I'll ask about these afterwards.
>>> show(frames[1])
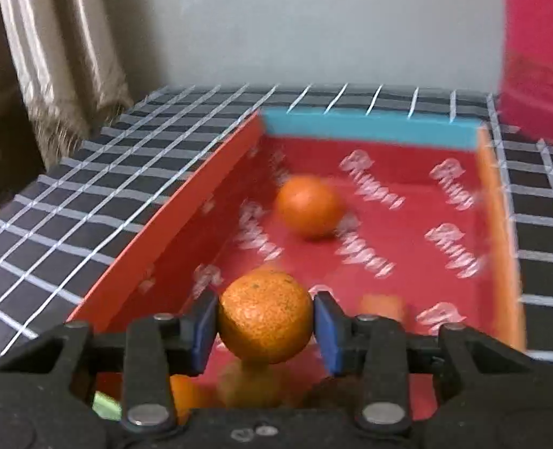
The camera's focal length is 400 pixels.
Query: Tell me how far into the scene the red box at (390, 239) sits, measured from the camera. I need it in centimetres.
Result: 24.4 centimeters.
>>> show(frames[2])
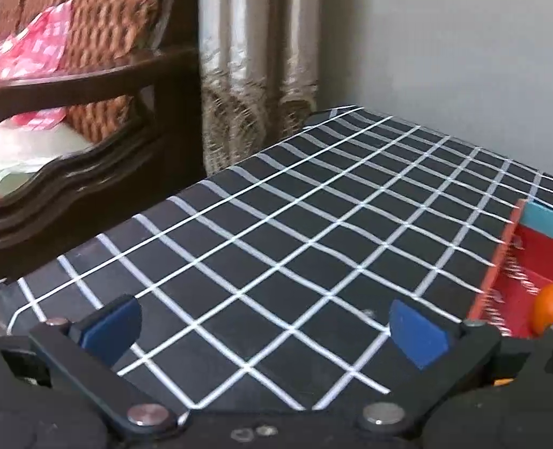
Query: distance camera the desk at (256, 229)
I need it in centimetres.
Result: 32.4 centimeters.
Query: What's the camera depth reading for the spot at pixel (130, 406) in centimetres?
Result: 6.2 centimeters.
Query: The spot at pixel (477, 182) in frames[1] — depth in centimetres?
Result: 24.2 centimeters.
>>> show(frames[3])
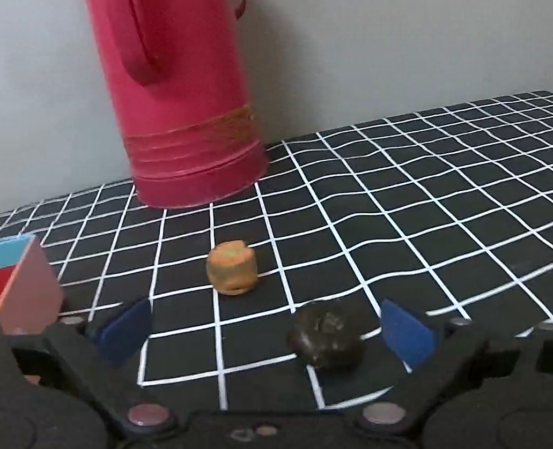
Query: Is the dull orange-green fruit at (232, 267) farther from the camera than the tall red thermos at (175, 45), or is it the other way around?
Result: The tall red thermos.
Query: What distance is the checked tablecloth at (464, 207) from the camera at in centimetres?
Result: 29.4 centimeters.
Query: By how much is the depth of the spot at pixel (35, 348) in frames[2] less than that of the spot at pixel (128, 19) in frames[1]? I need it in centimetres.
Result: 49.4 centimeters.
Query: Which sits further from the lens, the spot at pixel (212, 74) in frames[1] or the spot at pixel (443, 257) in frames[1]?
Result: The spot at pixel (212, 74) in frames[1].
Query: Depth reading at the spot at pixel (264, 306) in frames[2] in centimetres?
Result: 25.5 centimeters.
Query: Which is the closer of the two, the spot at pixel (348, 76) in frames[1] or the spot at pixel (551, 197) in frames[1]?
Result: The spot at pixel (551, 197) in frames[1].
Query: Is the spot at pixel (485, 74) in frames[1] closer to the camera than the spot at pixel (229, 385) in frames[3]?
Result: Nope.
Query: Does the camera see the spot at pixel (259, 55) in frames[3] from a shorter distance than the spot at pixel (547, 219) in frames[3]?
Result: Nope.
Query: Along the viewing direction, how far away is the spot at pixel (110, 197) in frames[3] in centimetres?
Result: 43.2 centimeters.
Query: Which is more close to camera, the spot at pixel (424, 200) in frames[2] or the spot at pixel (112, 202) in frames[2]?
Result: The spot at pixel (424, 200) in frames[2].
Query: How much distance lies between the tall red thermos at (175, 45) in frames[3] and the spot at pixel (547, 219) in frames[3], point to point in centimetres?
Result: 33.1 centimeters.
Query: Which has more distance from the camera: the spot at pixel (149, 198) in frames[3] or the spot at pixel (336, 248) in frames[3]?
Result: The spot at pixel (149, 198) in frames[3].
